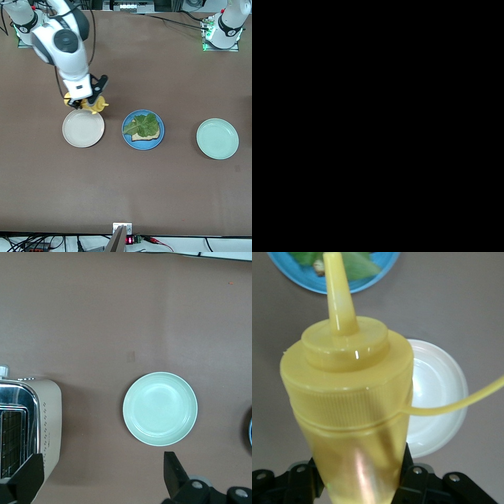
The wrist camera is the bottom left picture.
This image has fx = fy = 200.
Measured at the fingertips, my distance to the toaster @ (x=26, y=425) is 10.4 inches.
